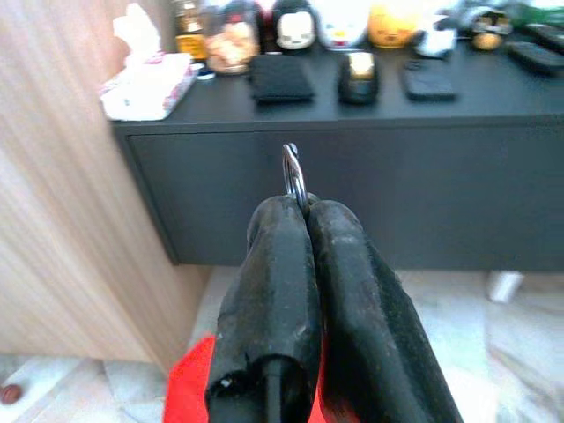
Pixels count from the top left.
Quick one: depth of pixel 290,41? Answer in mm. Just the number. 734
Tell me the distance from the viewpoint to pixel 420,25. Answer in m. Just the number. 0.692
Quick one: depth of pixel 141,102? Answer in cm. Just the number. 53.4
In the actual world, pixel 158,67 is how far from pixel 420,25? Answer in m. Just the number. 0.503
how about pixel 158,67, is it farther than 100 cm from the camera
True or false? False.
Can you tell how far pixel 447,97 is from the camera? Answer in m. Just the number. 0.523
